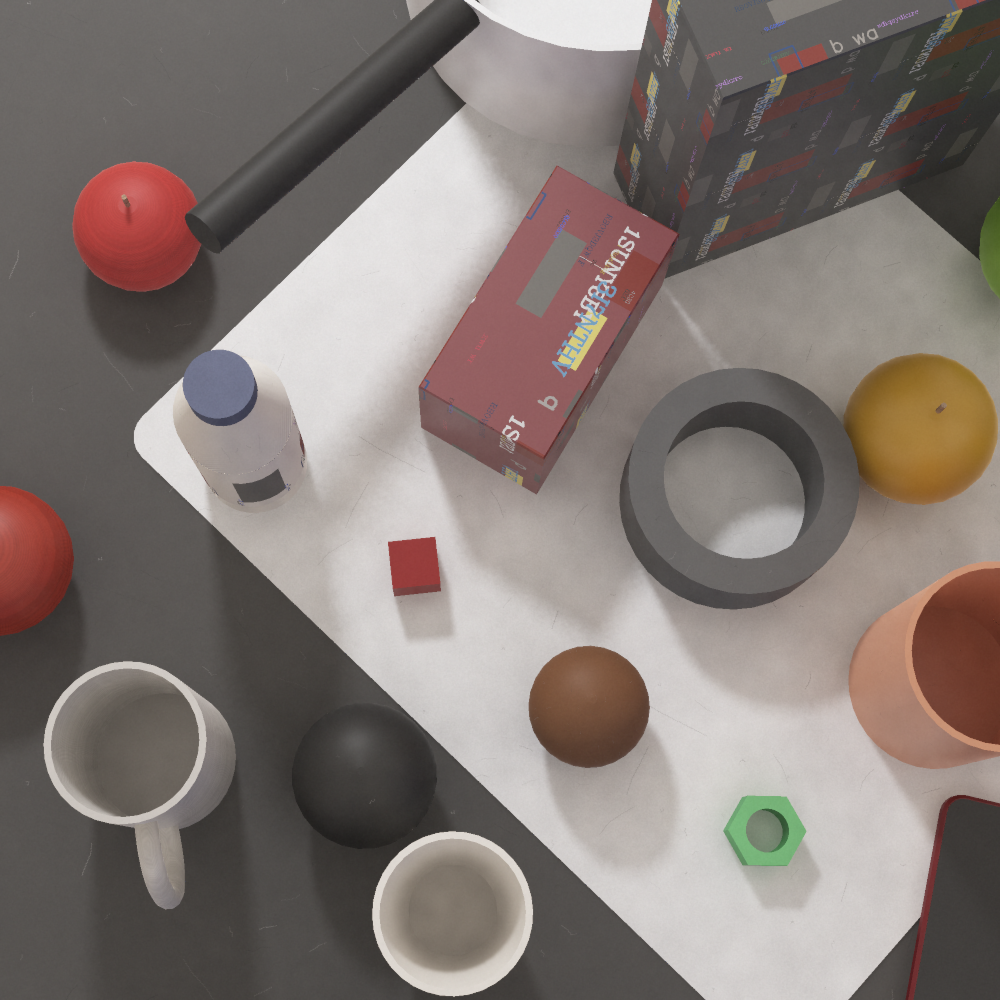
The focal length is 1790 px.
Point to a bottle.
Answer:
(240, 431)

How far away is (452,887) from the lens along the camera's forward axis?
0.843 metres

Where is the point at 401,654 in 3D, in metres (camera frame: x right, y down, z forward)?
(-0.048, 0.075, 0.869)

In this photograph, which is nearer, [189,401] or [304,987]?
[189,401]

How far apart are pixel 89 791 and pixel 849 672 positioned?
1.196ft

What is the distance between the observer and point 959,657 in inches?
34.30

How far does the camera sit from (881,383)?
84.5 centimetres

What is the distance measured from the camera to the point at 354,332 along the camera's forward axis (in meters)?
0.902

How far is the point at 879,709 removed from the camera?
0.822 metres

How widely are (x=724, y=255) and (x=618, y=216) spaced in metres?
0.096

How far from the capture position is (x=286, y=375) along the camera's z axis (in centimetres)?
89.7

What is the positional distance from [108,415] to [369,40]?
0.240 metres

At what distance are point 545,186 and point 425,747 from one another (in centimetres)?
26.7

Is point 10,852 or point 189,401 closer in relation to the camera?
point 189,401

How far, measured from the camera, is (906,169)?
35.26 inches

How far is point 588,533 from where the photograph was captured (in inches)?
34.79

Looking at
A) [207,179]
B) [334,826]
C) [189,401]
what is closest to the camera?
[189,401]

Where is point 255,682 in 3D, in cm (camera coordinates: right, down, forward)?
(-11.8, 8.8, 86.5)
